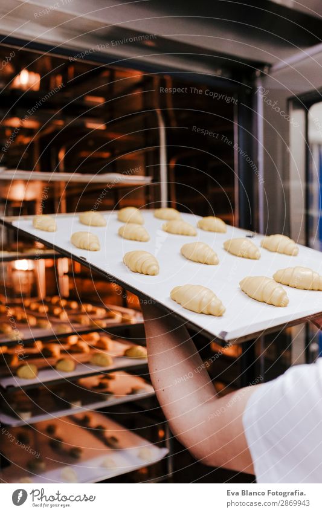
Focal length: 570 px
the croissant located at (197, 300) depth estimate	1.001 metres
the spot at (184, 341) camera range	1.108 metres
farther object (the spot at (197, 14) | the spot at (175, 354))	the spot at (197, 14)
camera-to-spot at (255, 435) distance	0.946 metres
